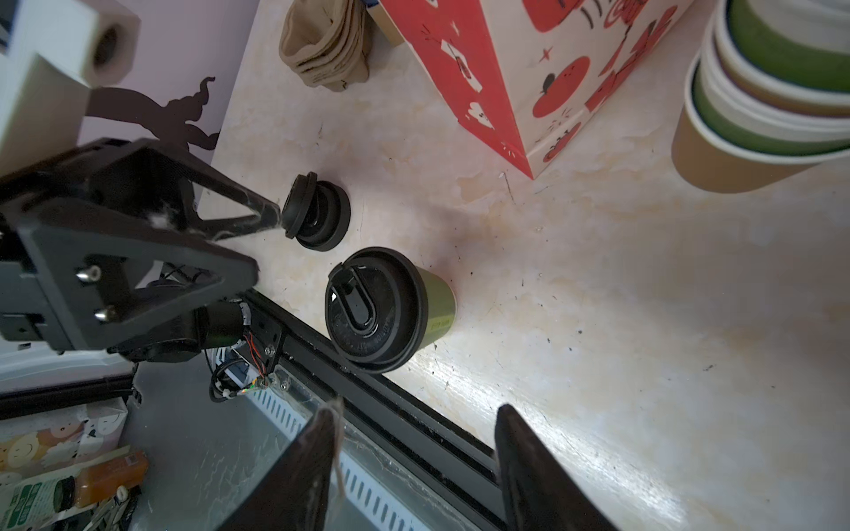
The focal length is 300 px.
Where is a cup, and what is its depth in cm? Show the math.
Pixel: (374, 308)
Endpoints: (349, 258), (418, 351)
Size in the image = √((418 - 349)² + (351 - 258)²) = 116 px
True size ≈ 8.1 cm
Distance from the camera = focal length × true size / size in the image = 300 × 8.1 / 116 = 20.9 cm
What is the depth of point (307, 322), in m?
0.409
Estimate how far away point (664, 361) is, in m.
0.224
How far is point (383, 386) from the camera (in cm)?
33.6
